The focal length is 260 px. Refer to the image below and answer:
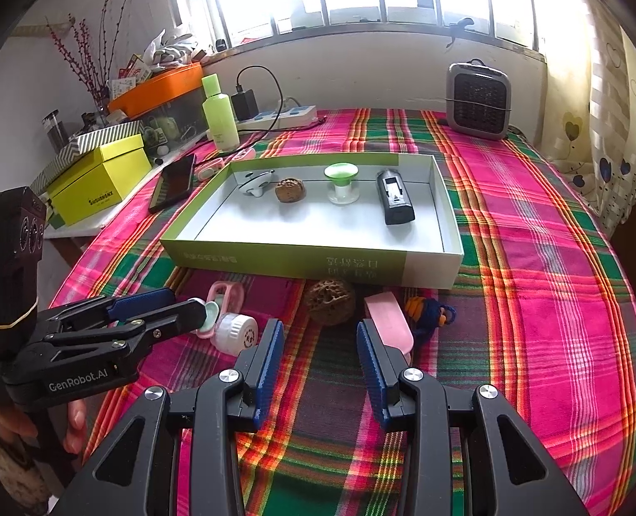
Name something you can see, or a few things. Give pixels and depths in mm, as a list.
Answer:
- white ribbed cap (236, 332): 139 mm
- small heater (478, 102): 301 mm
- pink case (389, 320): 133 mm
- plaid tablecloth (528, 241): 177 mm
- green-topped spool (341, 183): 236 mm
- walnut (291, 190): 246 mm

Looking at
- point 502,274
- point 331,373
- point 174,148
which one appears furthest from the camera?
point 174,148

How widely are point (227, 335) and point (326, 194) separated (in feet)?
0.583

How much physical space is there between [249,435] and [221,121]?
0.455 metres

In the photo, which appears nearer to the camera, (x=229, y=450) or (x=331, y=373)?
(x=229, y=450)

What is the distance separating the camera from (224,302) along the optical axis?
162 mm

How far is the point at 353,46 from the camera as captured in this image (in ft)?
1.495

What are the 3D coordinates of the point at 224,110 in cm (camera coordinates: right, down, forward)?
(-16.5, -26.0, 37.7)

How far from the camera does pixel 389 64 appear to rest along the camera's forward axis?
469 mm

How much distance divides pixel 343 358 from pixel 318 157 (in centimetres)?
20.7

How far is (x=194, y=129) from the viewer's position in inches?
23.20

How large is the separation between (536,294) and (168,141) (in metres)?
0.761

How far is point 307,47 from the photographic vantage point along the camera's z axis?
47.9 cm

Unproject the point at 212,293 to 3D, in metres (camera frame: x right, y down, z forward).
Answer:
(-0.074, 0.025, 0.167)

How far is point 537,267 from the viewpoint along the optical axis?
0.157 meters

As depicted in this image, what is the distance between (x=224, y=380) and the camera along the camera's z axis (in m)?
0.074

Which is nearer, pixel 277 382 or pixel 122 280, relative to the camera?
pixel 277 382

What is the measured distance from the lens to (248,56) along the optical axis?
511 mm
